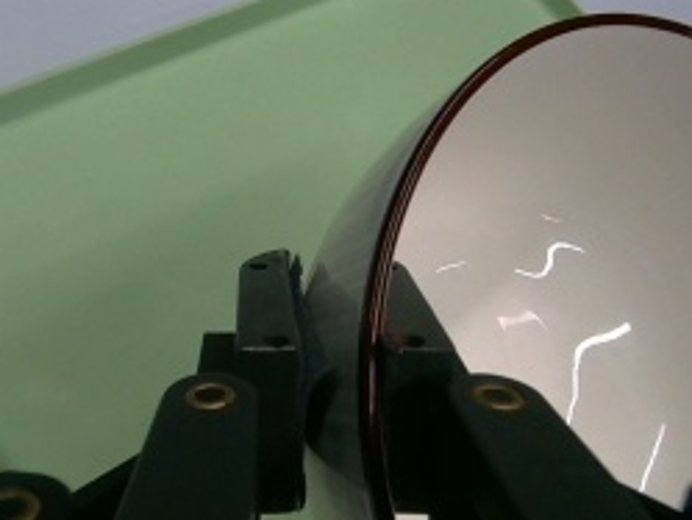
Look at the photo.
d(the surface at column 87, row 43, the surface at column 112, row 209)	81 millimeters.
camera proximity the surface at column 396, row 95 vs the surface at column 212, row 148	The surface at column 212, row 148.
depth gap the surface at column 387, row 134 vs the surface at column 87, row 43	45 millimeters.
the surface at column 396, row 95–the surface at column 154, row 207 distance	137 millimeters.
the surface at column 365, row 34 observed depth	310 millimeters.
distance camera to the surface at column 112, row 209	217 millimeters.
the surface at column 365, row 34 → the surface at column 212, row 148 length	113 millimeters.
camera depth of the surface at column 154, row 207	225 millimeters.
